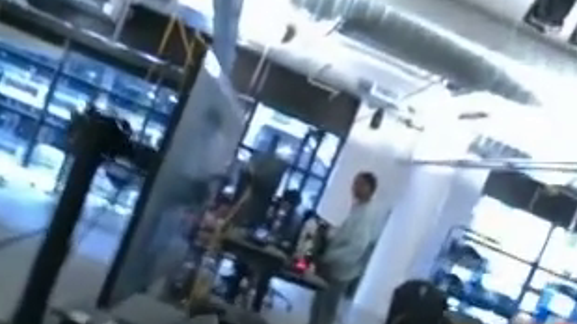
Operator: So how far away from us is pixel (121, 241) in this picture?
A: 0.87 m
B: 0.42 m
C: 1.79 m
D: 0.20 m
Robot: A
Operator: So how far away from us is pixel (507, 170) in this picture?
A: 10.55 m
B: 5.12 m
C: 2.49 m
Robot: B
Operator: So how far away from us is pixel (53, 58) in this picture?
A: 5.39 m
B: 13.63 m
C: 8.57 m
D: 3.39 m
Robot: A
